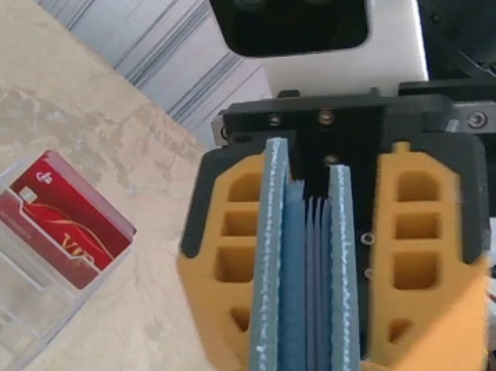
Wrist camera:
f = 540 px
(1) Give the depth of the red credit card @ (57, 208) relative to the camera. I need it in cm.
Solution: 38.3 cm
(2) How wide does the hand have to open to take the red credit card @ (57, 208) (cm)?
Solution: 6.1 cm
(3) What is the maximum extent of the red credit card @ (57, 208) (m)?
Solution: 0.088 m
